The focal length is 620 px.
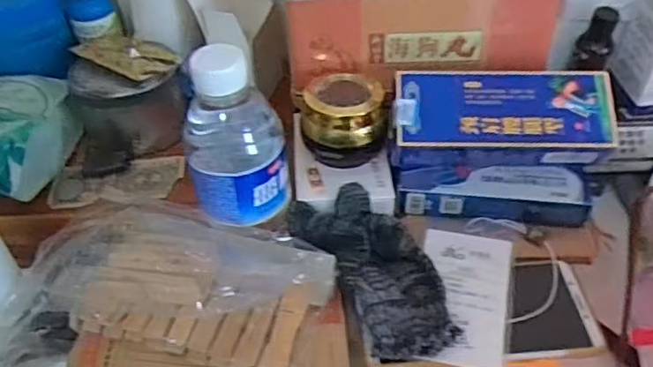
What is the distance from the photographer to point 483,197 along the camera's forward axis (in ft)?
1.482

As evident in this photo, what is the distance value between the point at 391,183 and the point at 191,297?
0.173 metres

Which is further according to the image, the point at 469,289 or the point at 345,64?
the point at 345,64

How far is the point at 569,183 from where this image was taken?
45.5 cm

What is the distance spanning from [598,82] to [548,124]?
5.1cm

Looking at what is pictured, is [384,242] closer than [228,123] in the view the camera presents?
No

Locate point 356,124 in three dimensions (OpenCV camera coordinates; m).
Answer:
(0.022, -0.044, 0.458)

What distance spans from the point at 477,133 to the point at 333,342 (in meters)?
0.179

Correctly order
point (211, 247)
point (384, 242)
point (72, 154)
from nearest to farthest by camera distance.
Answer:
point (211, 247)
point (384, 242)
point (72, 154)

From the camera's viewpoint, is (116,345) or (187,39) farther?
(187,39)

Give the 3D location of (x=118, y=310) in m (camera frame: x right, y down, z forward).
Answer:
(-0.126, 0.077, 0.373)

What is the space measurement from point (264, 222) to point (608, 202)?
33.9 cm

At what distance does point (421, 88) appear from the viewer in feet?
1.462

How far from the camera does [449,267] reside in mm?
427

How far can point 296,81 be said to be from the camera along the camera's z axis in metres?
0.484

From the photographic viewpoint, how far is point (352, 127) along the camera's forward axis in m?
0.458

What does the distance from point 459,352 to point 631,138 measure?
258mm

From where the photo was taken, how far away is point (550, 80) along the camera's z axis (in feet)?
1.466

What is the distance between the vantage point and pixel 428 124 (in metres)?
0.437

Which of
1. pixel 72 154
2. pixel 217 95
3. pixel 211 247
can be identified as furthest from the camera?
pixel 72 154

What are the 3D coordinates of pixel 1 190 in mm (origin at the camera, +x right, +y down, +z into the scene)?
(-237, 5, 448)

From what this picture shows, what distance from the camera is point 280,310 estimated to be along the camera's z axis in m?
0.373

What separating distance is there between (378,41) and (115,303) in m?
0.264
